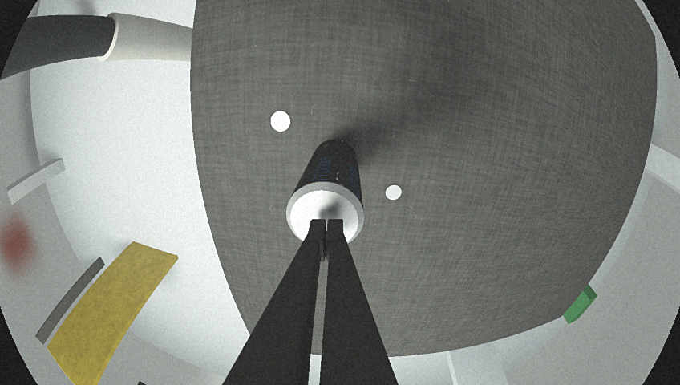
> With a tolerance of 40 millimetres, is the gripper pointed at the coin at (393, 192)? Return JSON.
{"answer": false}
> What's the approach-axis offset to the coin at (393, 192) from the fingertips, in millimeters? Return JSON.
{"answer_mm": 138}
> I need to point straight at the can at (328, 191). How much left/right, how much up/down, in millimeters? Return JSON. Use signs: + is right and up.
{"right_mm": 1, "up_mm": 23}
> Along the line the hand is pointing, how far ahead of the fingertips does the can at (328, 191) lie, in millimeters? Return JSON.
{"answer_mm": 7}
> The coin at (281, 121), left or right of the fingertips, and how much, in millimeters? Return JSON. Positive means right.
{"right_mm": -62}
